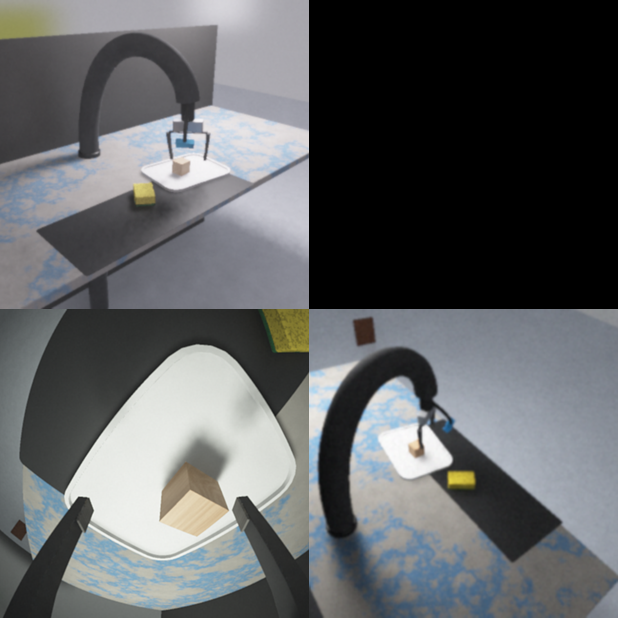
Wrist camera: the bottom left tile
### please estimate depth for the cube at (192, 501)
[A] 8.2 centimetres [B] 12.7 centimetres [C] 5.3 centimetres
[B] 12.7 centimetres

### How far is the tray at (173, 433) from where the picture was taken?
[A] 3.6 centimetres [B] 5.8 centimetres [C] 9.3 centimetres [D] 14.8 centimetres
[D] 14.8 centimetres

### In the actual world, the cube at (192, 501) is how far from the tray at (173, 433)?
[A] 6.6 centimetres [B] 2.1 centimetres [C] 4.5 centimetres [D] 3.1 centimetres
[A] 6.6 centimetres

